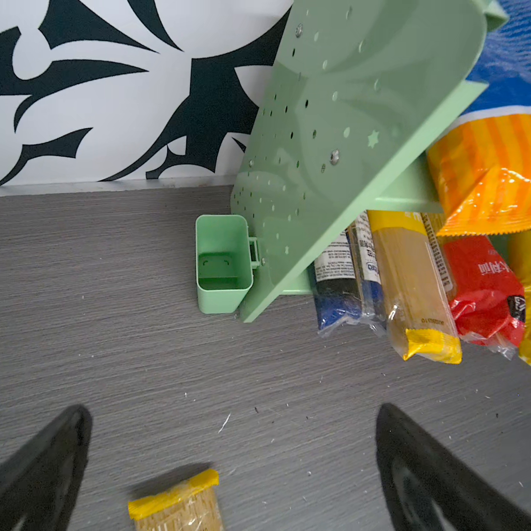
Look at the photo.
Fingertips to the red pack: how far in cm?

Roughly 33.1 centimetres.

